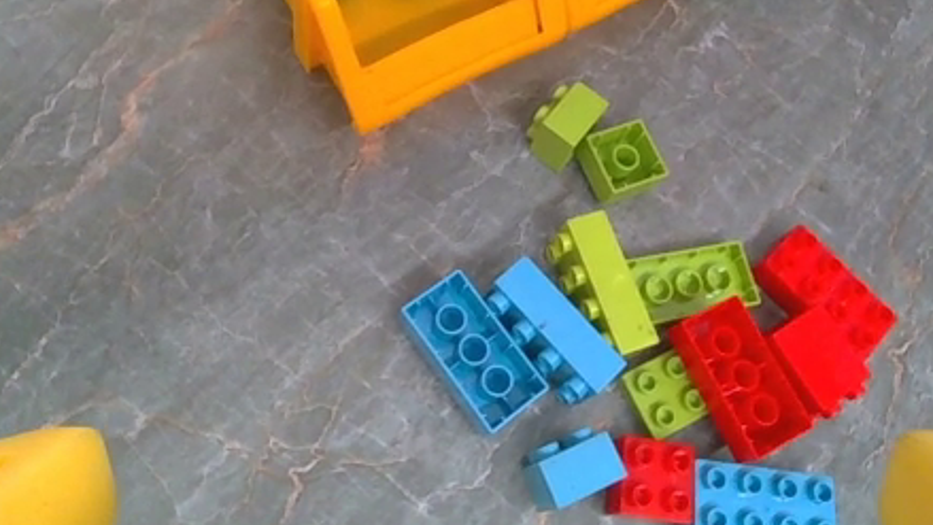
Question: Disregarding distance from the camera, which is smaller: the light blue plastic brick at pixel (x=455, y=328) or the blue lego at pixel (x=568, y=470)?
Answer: The blue lego.

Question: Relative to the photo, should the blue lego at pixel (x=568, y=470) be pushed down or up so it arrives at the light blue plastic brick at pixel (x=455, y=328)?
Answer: Up.

